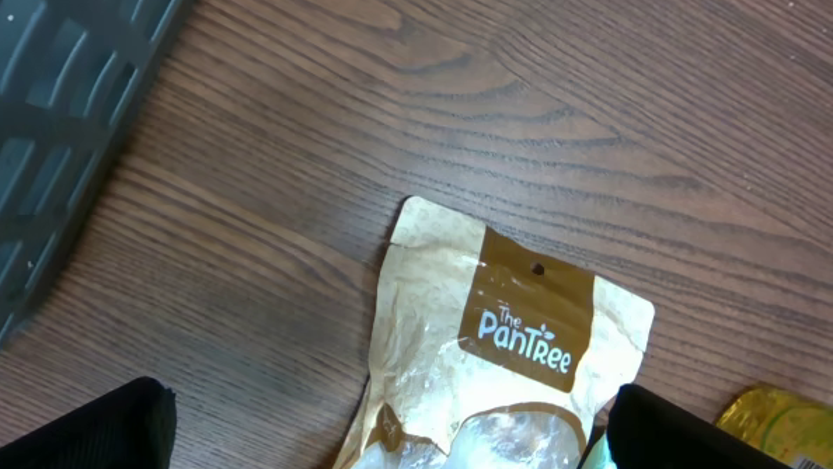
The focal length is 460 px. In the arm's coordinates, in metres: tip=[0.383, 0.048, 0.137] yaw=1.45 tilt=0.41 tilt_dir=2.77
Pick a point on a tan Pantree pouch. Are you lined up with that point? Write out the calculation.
Tan Pantree pouch: at (511, 334)
Spot straight below the gripper: (353, 292)
Offset right in the picture ≈ 0.073 m
Offset up in the picture ≈ -0.015 m
Picture right, in the arm's axes = (cos(yaw), sin(yaw)) = (cos(1.45), sin(1.45)) = (0.121, 0.993)
Picture up, in the arm's axes = (-sin(yaw), cos(yaw)) = (-0.993, 0.121)
Move = offset right × picture right + offset up × picture up = 0.073 × (0.121, 0.993) + (-0.015) × (-0.993, 0.121) = (0.024, 0.071) m
Target = tip + move = (0.383, 0.048) + (0.024, 0.071) = (0.407, 0.119) m
Distance to move = √(0.024² + 0.071²) = 0.075 m
Lined up (within 0.02 m)? 0.075 ≥ 0.02, so no
